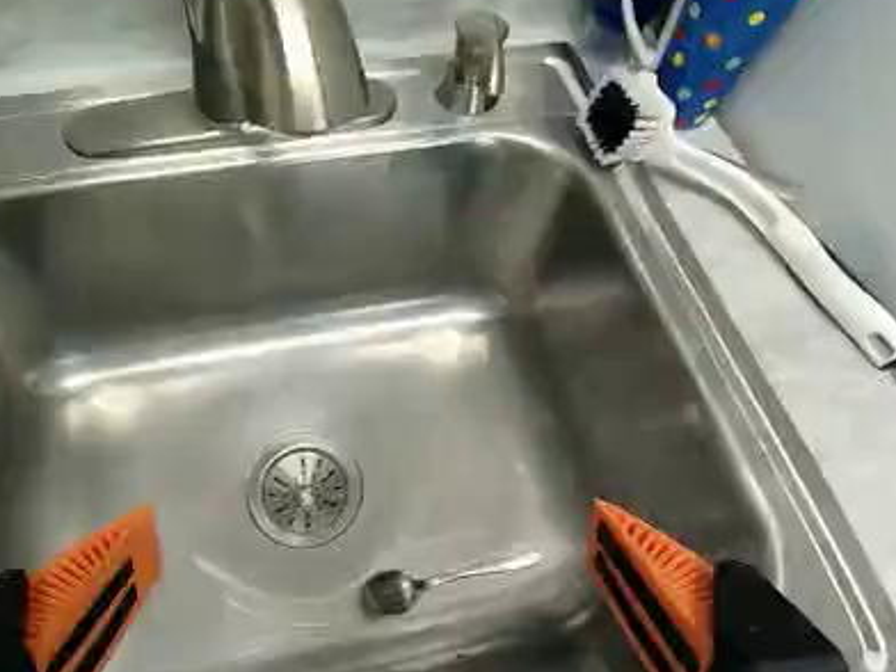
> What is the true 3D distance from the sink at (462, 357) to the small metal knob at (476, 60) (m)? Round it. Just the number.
0.28
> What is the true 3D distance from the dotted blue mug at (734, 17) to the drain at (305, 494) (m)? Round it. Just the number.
0.50
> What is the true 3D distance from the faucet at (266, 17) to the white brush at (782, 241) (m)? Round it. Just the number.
0.40
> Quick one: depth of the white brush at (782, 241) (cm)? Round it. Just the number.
40
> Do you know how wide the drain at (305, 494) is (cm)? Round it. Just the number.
11
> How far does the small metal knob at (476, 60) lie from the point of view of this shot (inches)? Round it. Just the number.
16
